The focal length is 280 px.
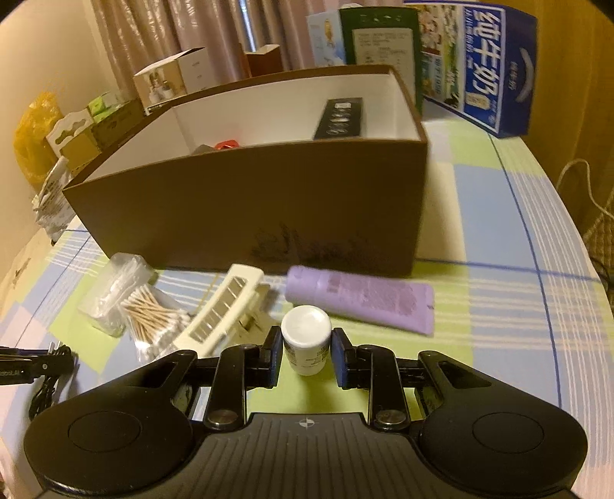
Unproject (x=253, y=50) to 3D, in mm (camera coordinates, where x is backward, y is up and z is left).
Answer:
(-1106, 1063, 263)

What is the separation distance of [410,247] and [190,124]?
390mm

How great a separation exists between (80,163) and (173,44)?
0.816m

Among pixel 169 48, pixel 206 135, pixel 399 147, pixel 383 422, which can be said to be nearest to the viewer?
pixel 383 422

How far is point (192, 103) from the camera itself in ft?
1.194

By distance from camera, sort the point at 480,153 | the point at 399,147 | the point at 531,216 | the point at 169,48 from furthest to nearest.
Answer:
the point at 169,48, the point at 480,153, the point at 531,216, the point at 399,147

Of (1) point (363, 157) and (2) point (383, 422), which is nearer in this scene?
(2) point (383, 422)

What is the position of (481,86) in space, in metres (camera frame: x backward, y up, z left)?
(-0.331, 0.288, -0.280)

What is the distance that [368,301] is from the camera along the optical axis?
19.5 cm

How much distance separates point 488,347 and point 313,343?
0.135 meters

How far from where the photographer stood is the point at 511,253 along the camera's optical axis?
0.216 meters

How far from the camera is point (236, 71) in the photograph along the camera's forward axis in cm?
121.7

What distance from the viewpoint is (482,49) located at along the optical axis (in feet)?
0.919

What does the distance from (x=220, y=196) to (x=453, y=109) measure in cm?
47.4

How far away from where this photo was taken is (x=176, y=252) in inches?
9.84

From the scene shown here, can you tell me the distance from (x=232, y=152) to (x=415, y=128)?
0.380ft

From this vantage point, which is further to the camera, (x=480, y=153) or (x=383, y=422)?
(x=480, y=153)

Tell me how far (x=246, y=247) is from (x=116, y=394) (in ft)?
0.584

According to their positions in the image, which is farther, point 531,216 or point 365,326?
point 531,216

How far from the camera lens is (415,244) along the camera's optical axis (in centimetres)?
19.2

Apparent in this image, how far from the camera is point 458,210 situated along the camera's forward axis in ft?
0.860

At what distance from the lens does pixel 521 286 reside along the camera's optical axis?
19.2 cm

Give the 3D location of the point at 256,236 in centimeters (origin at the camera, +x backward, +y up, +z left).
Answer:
(-21.5, 2.2, 3.8)
